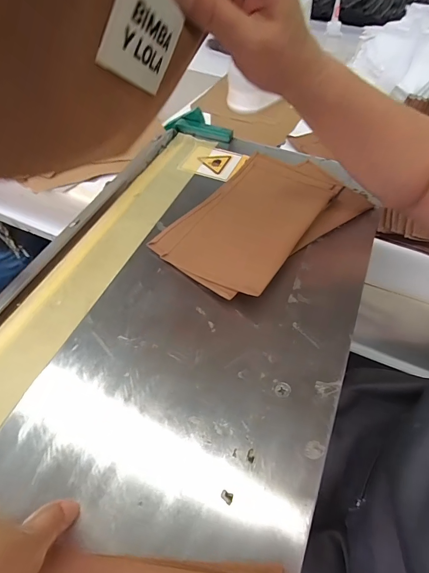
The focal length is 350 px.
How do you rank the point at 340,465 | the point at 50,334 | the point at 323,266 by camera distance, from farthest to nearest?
the point at 340,465 → the point at 323,266 → the point at 50,334

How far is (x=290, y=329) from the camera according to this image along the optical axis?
296 mm

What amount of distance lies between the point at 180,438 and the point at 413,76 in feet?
2.649

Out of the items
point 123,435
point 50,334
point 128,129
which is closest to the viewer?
point 128,129

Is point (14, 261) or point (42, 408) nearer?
point (42, 408)

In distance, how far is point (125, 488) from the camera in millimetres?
230

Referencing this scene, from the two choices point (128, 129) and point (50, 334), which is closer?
point (128, 129)

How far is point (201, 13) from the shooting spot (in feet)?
0.634

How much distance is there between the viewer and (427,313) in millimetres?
456

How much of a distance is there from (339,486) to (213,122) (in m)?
0.738

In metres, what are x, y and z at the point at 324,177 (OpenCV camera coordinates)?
(0.131, -0.129, 0.409)

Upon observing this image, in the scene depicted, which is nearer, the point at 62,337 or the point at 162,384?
the point at 162,384

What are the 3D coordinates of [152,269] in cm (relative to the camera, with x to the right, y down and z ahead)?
(-6.0, -1.6, 34.1)

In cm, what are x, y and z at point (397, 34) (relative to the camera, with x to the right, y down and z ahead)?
(36.8, -50.4, 69.3)

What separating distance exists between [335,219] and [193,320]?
0.628 feet

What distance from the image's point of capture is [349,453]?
42.2 cm

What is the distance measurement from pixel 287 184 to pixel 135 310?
0.225 m

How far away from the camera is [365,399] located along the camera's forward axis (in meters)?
0.446

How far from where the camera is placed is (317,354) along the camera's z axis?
0.921ft

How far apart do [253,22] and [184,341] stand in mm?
222

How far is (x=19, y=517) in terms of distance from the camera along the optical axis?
21.4 centimetres

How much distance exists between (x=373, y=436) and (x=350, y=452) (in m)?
0.036

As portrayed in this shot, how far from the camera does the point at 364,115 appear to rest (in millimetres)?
281
